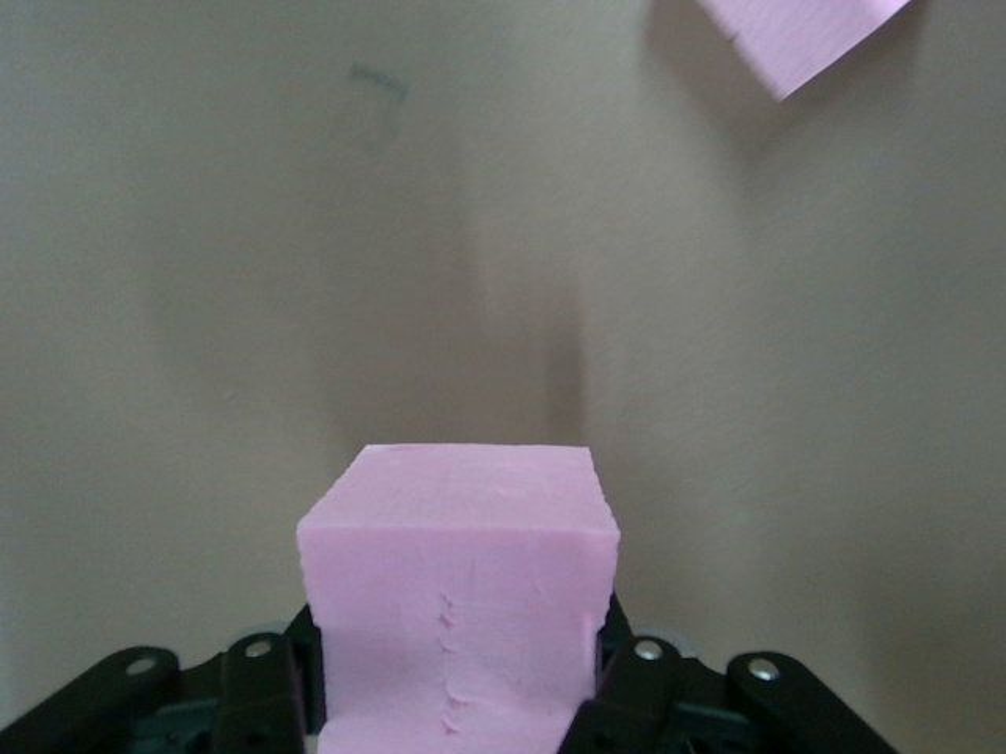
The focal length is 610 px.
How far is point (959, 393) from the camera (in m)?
0.208
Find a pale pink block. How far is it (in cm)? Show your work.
Pixel: (459, 561)
Edges: (308, 599), (607, 599)
Size in the image = 607 - 308 = 299 px
True size: about 6.2 cm
Distance = focal length * true size / size in the image = 610 * 6.2 / 299 = 12.6 cm
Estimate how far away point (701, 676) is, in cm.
11.4
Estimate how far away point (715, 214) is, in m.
0.202
